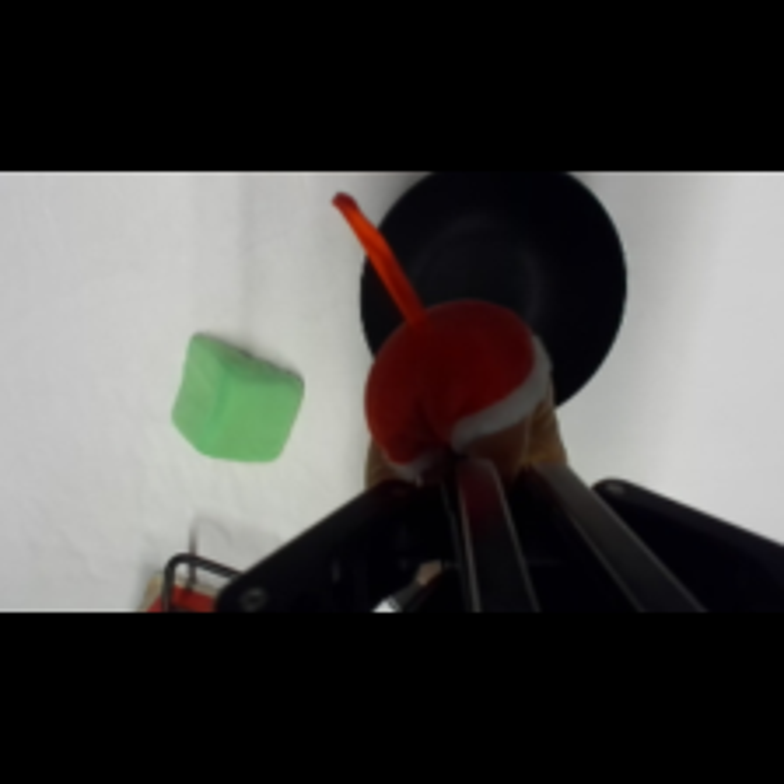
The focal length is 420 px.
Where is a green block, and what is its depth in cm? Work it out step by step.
Position in the image: (239, 407)
Endpoints: (183, 388), (292, 425)
Apparent span = sqrt((292 - 183)^2 + (425 - 388)^2) = 115 px
Physical span: about 9.1 cm
Distance = focal length * physical span / apparent span = 420 * 9.1 / 115 = 33.2 cm
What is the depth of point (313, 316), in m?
0.349
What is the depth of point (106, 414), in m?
0.373
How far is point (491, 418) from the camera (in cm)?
11.9
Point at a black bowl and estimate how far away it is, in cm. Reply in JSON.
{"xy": [540, 246], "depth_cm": 32.5}
